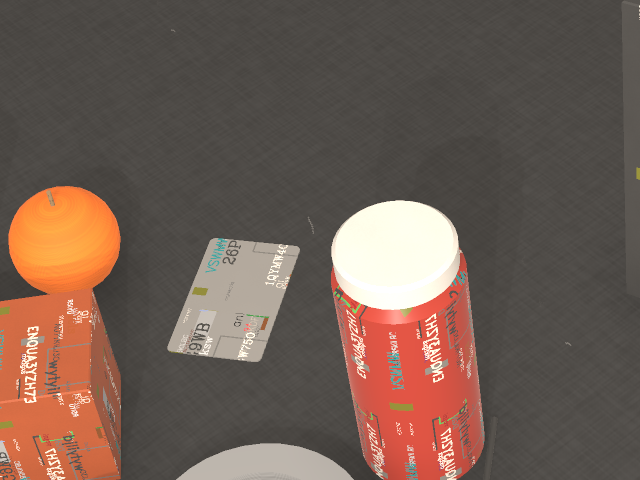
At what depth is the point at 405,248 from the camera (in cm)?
82.9

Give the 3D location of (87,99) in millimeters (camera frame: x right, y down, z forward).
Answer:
(-146, -89, 1162)

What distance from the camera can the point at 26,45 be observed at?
1208mm

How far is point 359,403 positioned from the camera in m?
0.888

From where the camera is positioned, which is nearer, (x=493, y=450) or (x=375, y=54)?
(x=493, y=450)

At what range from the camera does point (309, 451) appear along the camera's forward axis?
916 millimetres

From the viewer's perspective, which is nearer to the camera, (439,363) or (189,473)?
(439,363)

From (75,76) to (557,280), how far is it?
358 mm

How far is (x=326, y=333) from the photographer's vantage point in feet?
3.282

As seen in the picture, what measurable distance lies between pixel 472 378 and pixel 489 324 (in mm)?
112

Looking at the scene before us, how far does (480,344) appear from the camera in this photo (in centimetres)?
98.1

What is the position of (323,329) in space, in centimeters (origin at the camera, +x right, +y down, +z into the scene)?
(0.2, 4.9, 100.3)

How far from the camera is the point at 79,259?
1.009 m

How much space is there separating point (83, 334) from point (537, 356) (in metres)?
0.238

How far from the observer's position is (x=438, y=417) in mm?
876

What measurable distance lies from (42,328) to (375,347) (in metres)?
0.188

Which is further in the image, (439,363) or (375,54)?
(375,54)
